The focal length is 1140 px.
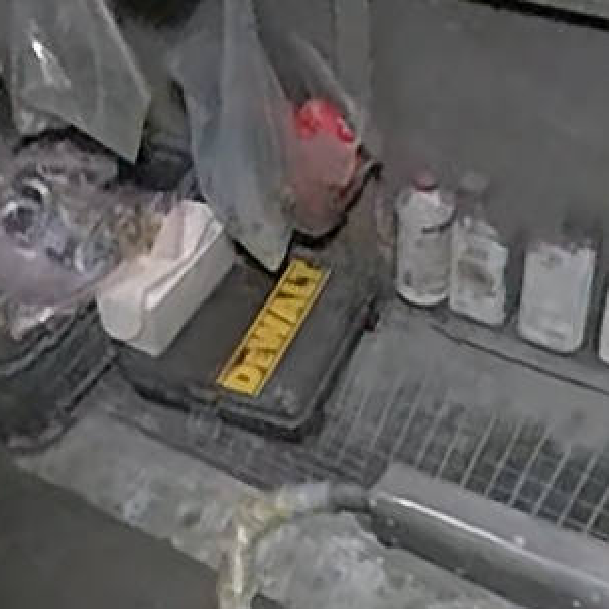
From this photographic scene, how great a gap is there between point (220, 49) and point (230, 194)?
0.616 feet

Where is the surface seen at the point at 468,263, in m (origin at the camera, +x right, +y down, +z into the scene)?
(0.217, -0.055, 1.489)

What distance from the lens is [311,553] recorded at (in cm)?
139.3

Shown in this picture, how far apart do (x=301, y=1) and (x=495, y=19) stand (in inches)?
9.15

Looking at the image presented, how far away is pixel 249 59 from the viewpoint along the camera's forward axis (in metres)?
1.391

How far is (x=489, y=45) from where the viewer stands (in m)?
1.299

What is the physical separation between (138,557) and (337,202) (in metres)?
0.500

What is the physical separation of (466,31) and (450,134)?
0.147 m

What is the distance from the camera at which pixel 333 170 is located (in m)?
1.413

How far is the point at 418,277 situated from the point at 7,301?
53.7cm

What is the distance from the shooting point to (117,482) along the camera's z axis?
4.767ft

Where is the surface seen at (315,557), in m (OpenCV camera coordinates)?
(0.014, 0.306, 1.386)

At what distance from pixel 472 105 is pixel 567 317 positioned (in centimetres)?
31.2

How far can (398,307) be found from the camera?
1.601m

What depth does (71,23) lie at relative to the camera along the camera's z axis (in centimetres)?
136.1

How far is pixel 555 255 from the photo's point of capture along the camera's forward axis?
55.41 inches

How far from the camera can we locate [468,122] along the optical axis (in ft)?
4.536

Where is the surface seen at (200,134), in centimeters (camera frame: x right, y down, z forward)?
(-13.4, -22.1, 147.1)
